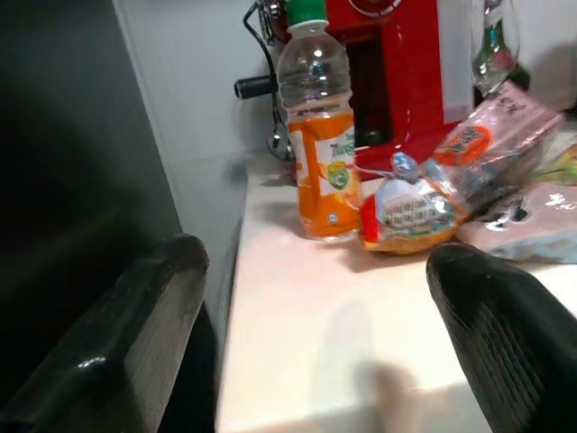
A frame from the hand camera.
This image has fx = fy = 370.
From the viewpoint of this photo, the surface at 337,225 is 297mm away.
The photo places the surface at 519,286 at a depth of 68mm.
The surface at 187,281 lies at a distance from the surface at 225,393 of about 95mm.
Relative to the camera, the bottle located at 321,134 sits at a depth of 282mm.
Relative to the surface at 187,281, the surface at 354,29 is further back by 356mm.
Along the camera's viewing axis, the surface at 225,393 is 155mm out.
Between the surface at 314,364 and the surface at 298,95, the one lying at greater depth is the surface at 298,95.
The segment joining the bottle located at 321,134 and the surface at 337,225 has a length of 73mm.
